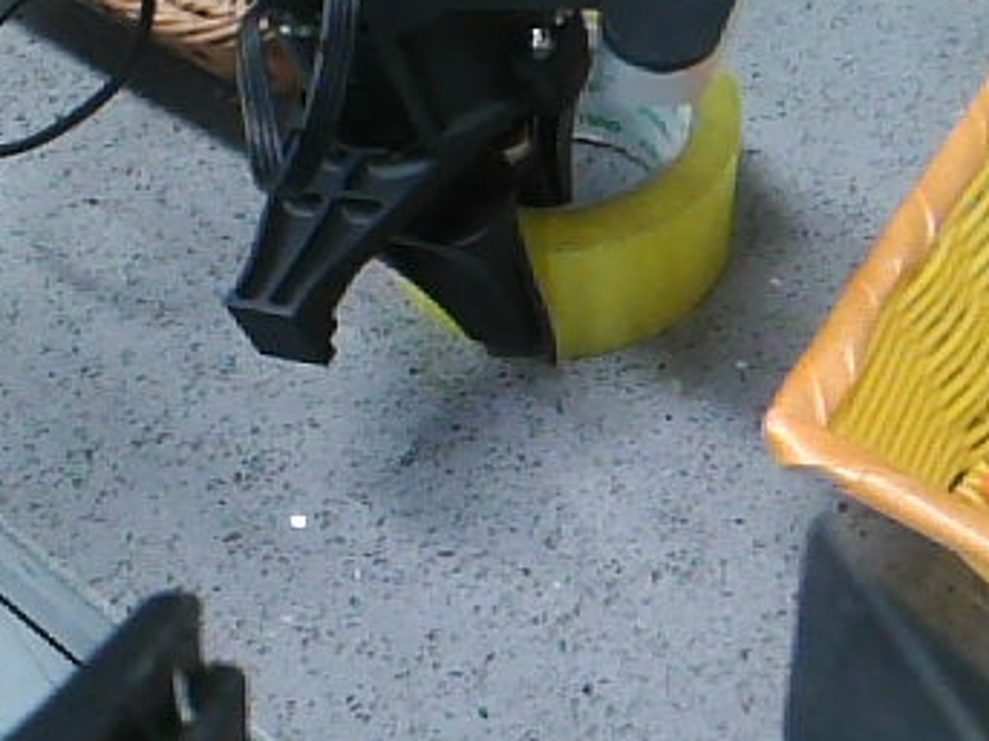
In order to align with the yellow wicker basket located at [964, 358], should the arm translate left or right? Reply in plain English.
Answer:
The yellow wicker basket located at [964, 358]? right.
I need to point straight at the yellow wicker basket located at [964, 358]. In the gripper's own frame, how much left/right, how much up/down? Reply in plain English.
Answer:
Move 4.7 inches right and 2.8 inches down.
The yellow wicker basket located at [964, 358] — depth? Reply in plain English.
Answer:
About 14.3 inches from the camera.
